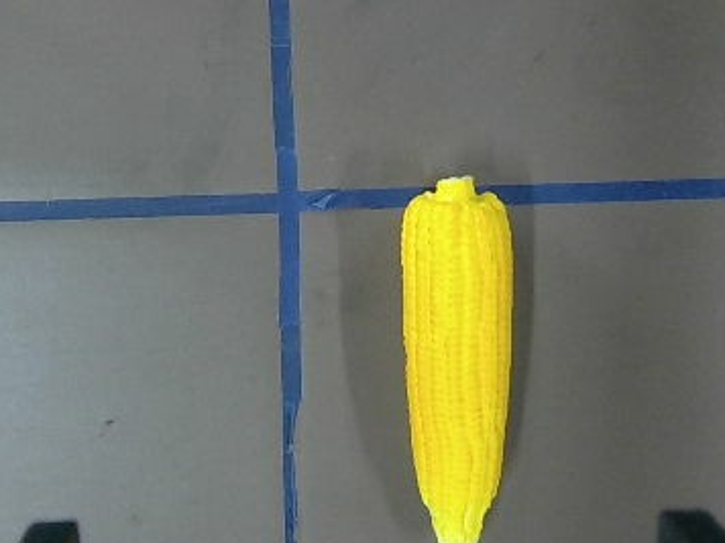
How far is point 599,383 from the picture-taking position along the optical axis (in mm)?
492

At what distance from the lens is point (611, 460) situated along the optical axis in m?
0.50

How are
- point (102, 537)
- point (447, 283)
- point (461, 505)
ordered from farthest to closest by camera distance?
1. point (102, 537)
2. point (461, 505)
3. point (447, 283)

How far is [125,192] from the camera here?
1.495 ft

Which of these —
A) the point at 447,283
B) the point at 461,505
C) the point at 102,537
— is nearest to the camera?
the point at 447,283

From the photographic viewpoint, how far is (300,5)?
44.4 centimetres

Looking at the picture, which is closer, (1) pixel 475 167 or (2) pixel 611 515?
(1) pixel 475 167

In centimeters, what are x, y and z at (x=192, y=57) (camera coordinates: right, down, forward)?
(-8.2, -10.3, 44.5)

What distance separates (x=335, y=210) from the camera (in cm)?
46.5

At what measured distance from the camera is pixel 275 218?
1.521 feet

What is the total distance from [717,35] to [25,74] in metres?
0.34

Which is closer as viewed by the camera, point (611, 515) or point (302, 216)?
point (302, 216)

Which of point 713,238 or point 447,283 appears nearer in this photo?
point 447,283

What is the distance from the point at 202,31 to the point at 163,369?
0.554 ft

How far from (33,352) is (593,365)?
28.1 centimetres

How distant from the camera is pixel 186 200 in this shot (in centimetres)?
45.9

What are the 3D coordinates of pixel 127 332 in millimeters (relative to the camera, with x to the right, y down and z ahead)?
(-118, 31, 469)

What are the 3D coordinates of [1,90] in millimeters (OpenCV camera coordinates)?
(-175, -87, 442)

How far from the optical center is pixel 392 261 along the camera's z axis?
1.549 ft

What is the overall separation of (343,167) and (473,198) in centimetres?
6.7

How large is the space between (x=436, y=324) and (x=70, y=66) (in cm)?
21.3

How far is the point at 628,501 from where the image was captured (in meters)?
0.51

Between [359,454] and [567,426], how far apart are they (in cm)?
10.6
